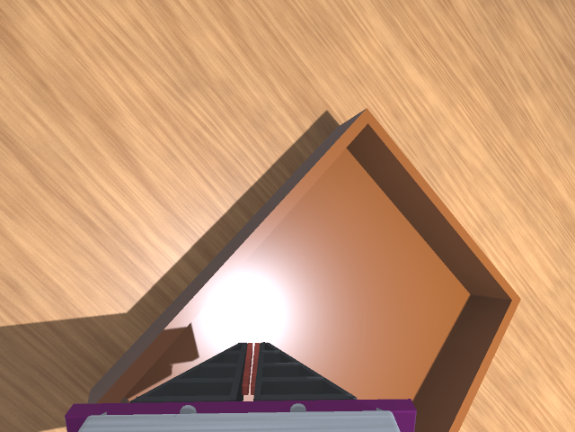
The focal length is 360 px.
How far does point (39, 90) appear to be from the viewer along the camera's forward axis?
20.6 cm

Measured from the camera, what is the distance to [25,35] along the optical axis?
0.207 meters

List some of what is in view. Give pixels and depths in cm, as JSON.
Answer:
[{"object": "tray", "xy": [342, 288], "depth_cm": 26.9}]

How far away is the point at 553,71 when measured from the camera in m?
0.434

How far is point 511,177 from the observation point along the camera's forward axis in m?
0.374

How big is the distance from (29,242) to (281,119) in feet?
0.577

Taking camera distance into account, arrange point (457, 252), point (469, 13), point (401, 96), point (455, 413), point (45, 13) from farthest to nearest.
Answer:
point (469, 13)
point (401, 96)
point (457, 252)
point (455, 413)
point (45, 13)

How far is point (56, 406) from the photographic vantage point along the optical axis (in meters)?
0.191

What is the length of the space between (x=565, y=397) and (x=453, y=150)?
0.894 ft

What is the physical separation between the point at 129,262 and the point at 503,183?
1.154 ft

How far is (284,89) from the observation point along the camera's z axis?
0.274 metres

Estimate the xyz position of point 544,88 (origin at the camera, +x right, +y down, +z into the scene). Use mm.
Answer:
(298, -147, 421)

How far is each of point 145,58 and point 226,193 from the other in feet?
0.330

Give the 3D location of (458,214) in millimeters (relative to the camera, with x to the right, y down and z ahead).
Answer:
(157, -1, 335)

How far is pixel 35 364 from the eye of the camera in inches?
7.46

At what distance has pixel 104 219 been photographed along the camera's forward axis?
21.2cm

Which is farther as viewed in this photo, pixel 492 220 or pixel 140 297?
pixel 492 220

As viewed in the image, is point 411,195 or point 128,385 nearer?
point 128,385
